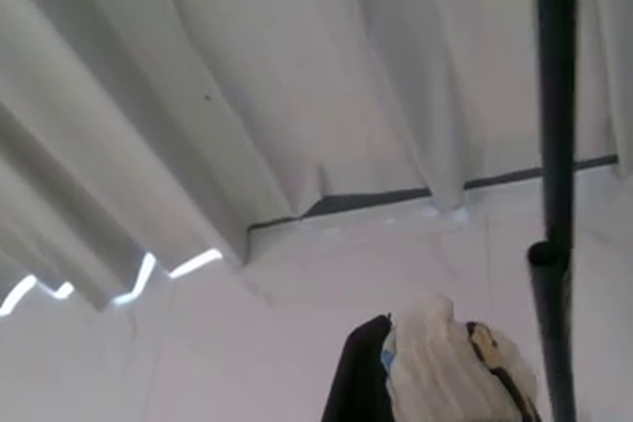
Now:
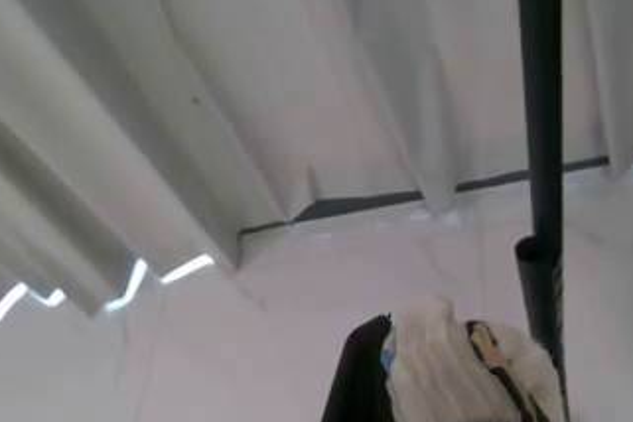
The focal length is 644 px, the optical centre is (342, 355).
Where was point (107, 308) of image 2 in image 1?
[115, 302]
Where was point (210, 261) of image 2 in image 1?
[218, 256]
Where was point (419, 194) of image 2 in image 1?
[427, 191]
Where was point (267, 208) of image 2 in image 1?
[276, 203]
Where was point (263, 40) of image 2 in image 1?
[273, 37]
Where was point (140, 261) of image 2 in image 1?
[149, 255]
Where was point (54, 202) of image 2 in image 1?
[64, 196]
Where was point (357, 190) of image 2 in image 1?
[366, 186]
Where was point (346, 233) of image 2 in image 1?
[353, 229]
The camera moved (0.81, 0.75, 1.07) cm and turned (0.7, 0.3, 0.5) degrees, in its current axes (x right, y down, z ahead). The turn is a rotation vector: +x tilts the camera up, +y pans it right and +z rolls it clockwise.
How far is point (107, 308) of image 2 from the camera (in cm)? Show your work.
Same point in image 1: (115, 302)
Lens distortion: small
Without the rotation = (115, 302) rotated by (-0.7, -0.3, -0.5) degrees = (111, 312)
Disparity in x = 111 - 107 = 4 px, too small to triangulate
Estimated depth ≈ 164.9 cm
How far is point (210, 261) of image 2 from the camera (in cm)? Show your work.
Same point in image 1: (218, 256)
Lens distortion: small
Without the rotation = (218, 256) rotated by (-0.7, -0.3, -0.5) degrees = (214, 265)
Disparity in x = 214 - 210 = 4 px, too small to triangulate
Estimated depth ≈ 160.9 cm
